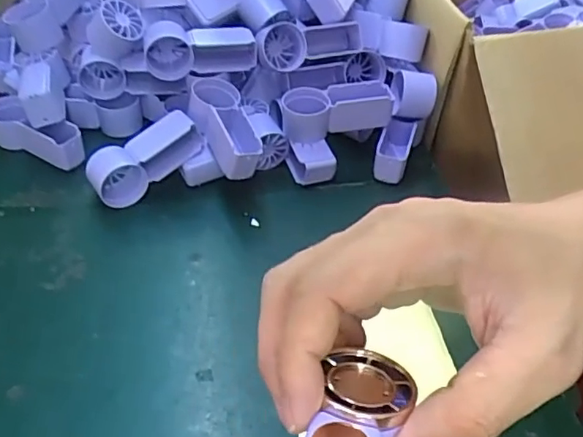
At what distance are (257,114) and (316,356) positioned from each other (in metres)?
0.346

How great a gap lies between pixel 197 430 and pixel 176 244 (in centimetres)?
15.2

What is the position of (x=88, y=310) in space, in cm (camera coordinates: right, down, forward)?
(-13.7, 6.2, 38.8)

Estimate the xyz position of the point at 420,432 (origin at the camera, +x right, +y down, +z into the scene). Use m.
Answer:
(0.041, 0.068, 0.183)

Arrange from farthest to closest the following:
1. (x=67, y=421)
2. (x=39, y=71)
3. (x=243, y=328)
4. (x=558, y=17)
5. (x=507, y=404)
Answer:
(x=558, y=17) > (x=39, y=71) > (x=243, y=328) > (x=67, y=421) > (x=507, y=404)

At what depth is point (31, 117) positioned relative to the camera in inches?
18.47

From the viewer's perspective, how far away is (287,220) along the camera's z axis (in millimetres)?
466

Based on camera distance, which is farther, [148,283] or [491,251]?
[148,283]

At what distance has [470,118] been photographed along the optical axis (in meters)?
0.503

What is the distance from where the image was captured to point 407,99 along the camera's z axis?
19.58 inches

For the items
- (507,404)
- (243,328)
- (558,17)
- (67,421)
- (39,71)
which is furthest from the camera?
(558,17)

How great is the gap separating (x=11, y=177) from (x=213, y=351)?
0.254m

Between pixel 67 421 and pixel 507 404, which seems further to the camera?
pixel 67 421

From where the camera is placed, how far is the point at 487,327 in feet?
0.643

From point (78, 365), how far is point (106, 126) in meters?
0.247

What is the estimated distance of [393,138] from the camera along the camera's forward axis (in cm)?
52.5

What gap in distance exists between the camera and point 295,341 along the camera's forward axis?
0.183 m

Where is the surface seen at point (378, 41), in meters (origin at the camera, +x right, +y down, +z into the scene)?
(0.078, -0.160, 0.519)

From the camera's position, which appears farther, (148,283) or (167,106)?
(167,106)

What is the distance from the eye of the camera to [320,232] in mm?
465

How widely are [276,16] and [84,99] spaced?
18.8cm

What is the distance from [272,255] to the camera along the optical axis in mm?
437

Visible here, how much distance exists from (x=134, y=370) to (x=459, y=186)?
0.338m
